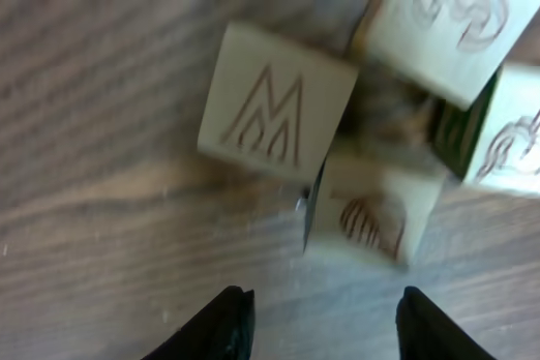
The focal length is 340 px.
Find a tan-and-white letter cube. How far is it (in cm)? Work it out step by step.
Location: (282, 86)
Edge pixels: (212, 84), (336, 125)
Span in the image = √((336 - 212)² + (125 - 84)²) = 131 px
True span ≈ 2.9 cm
Distance = focal length × true span / span in the image = 340 × 2.9 / 131 = 7.5 cm
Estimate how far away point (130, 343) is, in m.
0.148
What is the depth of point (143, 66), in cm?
10.2
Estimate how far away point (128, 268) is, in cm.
13.2
